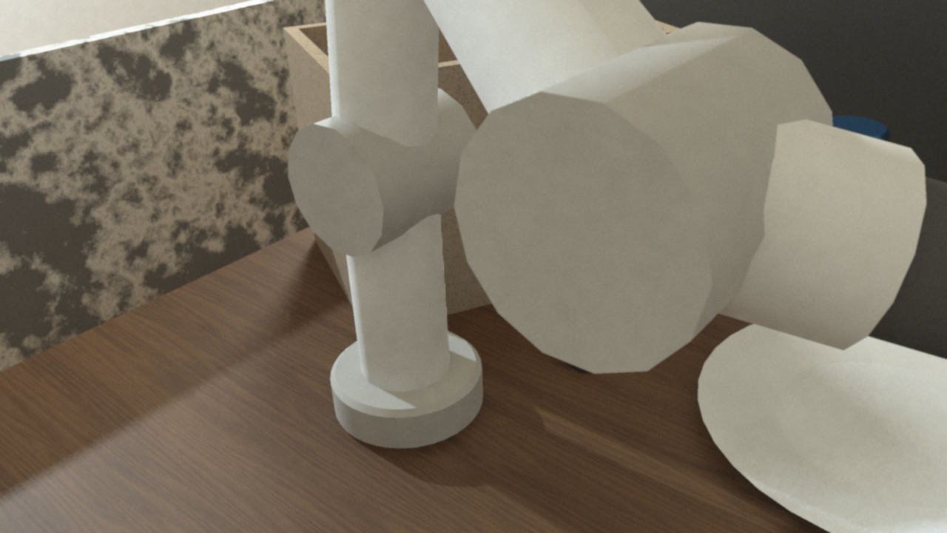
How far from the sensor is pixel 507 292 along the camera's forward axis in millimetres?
251

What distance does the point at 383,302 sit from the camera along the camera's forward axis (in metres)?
0.532

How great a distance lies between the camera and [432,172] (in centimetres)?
49.2

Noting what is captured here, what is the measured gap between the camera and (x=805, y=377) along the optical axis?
0.614m

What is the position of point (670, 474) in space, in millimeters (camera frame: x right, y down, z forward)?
(130, 137, 536)

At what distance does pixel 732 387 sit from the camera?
1.948 feet

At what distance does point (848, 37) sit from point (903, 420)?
2.136 ft

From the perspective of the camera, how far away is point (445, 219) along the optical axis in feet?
2.207

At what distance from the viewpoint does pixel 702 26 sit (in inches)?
10.53

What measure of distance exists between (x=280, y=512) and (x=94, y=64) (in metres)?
0.531

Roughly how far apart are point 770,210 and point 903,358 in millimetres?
481

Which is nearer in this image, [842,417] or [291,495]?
[291,495]

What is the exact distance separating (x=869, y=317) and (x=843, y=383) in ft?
1.369

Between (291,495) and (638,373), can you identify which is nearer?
(291,495)

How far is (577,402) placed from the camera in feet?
1.982

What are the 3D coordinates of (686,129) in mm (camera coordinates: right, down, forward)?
(54, -35, 205)

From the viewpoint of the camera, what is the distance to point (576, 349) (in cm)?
24.2

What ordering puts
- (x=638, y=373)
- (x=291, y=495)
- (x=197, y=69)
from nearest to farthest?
(x=291, y=495) < (x=638, y=373) < (x=197, y=69)

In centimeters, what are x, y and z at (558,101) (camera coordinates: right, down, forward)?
(2.2, -4.3, 21.0)

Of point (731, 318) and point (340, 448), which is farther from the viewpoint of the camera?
point (731, 318)

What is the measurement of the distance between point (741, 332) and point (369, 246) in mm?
327

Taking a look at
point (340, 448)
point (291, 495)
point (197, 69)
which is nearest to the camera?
point (291, 495)

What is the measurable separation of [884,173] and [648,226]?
2.93 inches
